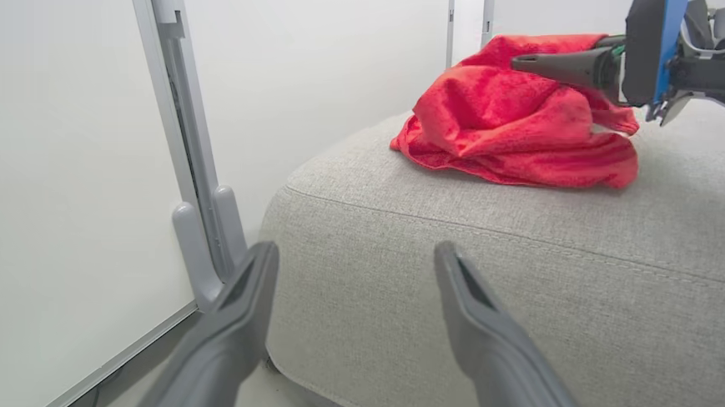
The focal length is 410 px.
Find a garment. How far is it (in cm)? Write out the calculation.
Pixel: (500, 125)
Endpoints: (414, 108), (631, 112)
Size in the image = √((631 - 414)² + (112 - 108)²) = 217 px
Actual size ≈ 18.8 cm
Depth = focal length · actual size / size in the image = 410 · 18.8 / 217 = 35.5 cm
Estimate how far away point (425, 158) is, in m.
0.358
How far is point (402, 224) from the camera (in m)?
0.335
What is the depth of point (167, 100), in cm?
56.4
